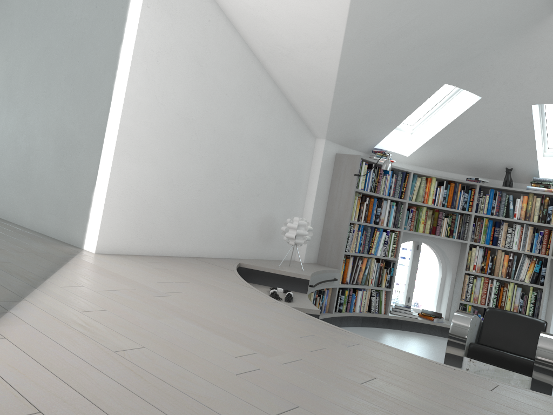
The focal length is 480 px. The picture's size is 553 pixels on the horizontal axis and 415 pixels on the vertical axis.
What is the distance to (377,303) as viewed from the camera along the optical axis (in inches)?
239

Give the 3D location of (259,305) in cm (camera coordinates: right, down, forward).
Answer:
(-10, 67, 286)

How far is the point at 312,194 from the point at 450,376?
366 centimetres

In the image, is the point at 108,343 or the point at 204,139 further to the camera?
the point at 204,139

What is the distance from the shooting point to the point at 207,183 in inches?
175

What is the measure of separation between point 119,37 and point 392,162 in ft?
11.9

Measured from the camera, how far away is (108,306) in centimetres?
223

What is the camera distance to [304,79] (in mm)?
4743

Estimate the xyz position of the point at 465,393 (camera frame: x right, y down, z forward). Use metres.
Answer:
(0.75, 0.79, 1.90)

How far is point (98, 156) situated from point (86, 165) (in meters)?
0.16

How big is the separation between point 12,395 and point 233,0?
367 cm

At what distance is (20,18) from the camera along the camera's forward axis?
16.7ft

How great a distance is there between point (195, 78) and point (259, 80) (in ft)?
2.77

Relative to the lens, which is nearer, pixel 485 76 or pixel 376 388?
pixel 376 388

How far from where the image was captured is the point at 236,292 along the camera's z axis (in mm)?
3109

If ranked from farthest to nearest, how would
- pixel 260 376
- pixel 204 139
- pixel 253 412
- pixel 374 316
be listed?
pixel 374 316
pixel 204 139
pixel 260 376
pixel 253 412

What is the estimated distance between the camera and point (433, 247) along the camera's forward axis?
22.0 ft

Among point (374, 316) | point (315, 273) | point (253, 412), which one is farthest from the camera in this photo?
point (374, 316)

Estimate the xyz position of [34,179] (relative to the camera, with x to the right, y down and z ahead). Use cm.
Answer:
(-223, -12, 440)

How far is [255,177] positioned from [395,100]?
1.75 m

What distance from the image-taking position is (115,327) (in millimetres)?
1938

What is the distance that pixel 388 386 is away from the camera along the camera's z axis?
182 centimetres
